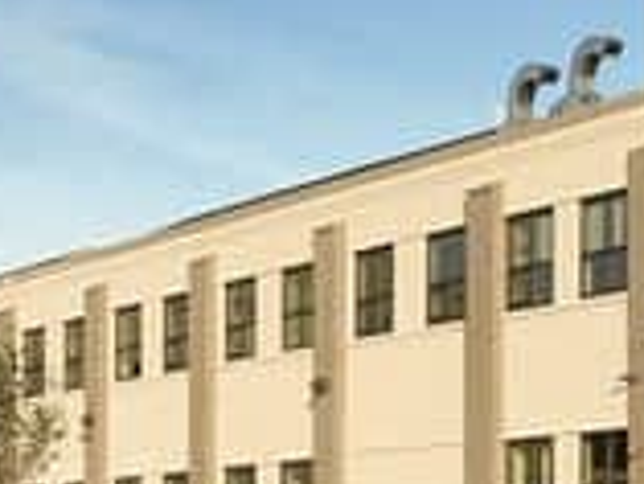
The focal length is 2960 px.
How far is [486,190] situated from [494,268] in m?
1.45

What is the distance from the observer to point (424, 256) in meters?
56.2

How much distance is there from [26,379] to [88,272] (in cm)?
486

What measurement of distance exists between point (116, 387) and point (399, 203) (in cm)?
1484

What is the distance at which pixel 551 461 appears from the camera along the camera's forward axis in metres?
51.2

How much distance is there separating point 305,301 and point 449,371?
6558 millimetres

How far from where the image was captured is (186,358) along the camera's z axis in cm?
6615

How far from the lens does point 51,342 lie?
7382 cm

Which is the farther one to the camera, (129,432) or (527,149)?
(129,432)

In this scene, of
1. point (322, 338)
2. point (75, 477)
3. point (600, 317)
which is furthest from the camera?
point (75, 477)

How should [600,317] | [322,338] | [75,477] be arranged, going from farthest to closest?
[75,477], [322,338], [600,317]

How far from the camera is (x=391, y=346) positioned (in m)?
57.2

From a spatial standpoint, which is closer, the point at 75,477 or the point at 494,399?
the point at 494,399

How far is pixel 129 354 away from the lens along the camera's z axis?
2741 inches

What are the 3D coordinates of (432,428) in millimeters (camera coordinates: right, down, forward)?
(2080, 3502, 55549)

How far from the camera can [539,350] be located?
170ft

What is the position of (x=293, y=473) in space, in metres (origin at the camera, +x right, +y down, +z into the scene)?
(-0.59, 4.77, 60.99)

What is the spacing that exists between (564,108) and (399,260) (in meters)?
4.34

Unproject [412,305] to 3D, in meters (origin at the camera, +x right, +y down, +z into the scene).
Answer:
(1.73, 1.22, 56.66)

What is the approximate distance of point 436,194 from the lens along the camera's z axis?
55903mm

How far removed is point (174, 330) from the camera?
67.1 m

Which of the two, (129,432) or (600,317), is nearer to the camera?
(600,317)

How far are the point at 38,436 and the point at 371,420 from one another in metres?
8.52
